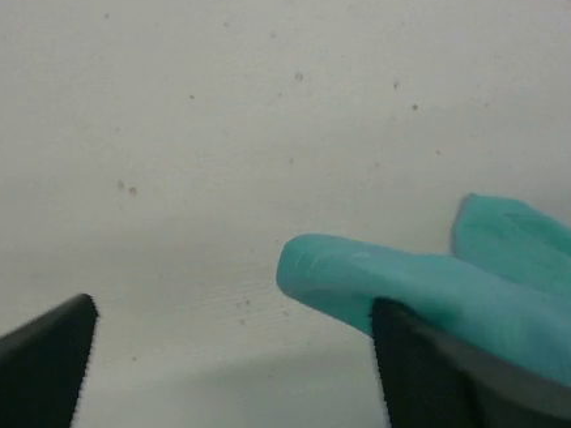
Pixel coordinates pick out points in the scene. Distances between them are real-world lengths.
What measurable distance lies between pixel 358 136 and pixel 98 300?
10.23 inches

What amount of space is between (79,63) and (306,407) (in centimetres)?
34.3

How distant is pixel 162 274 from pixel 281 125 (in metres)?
0.165

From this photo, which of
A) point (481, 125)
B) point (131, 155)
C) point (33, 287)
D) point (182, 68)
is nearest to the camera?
point (33, 287)

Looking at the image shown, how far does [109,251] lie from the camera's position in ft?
1.278

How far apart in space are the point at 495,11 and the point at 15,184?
0.481 metres

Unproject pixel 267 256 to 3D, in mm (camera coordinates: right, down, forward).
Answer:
(-15, 35, 410)

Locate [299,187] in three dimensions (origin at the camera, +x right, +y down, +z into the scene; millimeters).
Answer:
(12, -22, 434)

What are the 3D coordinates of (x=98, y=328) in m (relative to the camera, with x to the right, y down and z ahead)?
(-0.140, 0.086, 0.369)

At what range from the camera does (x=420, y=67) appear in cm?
49.5

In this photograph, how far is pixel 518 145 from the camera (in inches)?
19.11

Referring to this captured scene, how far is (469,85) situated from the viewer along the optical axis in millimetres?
498

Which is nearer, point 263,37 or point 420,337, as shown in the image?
point 420,337

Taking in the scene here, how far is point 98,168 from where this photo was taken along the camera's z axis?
40.9 cm

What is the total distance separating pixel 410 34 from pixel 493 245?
0.218m

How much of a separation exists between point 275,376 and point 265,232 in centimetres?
11.4

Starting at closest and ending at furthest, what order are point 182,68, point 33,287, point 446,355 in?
point 446,355
point 33,287
point 182,68

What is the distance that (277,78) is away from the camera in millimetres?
465

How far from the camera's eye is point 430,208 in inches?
17.70

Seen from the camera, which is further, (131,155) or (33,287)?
(131,155)

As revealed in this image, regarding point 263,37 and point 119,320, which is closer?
point 119,320

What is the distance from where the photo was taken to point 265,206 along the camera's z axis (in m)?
0.424

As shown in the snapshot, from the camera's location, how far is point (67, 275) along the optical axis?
14.88 inches
